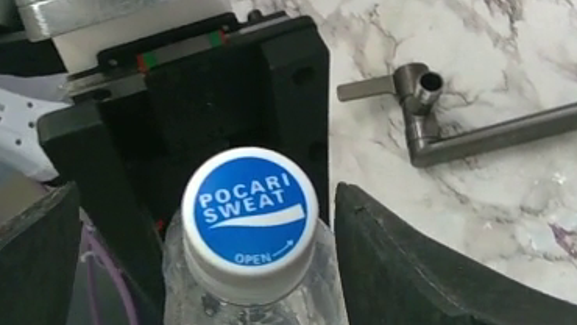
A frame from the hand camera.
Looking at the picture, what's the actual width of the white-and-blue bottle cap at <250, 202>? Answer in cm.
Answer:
2.8 centimetres
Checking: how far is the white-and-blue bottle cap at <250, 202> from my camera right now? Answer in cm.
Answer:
13.0 centimetres
